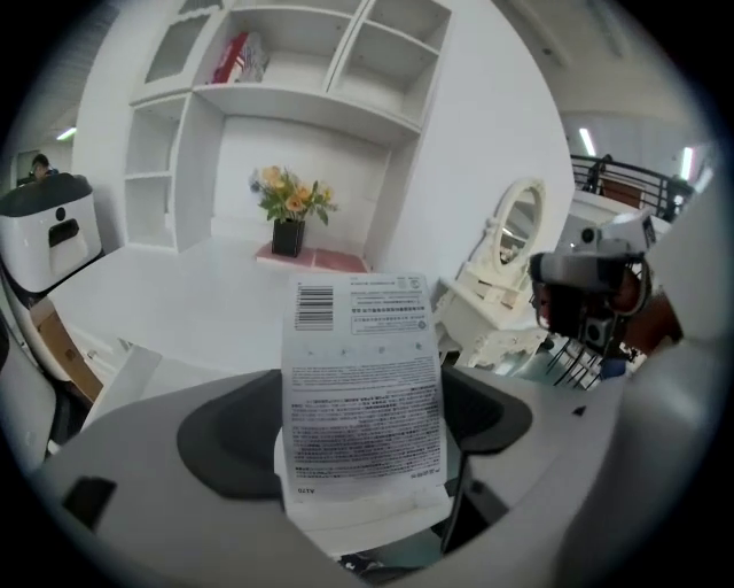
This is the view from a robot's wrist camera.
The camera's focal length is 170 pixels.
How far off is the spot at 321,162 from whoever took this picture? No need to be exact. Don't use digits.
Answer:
fifty-eight centimetres
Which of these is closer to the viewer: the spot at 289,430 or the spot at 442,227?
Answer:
the spot at 289,430
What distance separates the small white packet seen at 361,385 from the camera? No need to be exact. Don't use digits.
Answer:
nine centimetres
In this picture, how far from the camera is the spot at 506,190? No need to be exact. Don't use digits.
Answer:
eighty centimetres
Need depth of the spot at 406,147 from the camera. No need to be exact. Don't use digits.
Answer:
forty-eight centimetres
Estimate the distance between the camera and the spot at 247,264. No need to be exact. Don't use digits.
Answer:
forty-eight centimetres
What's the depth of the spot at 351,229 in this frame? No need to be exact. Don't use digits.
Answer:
seventy-four centimetres
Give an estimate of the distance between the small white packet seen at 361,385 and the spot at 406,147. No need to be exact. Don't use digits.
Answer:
sixty-nine centimetres
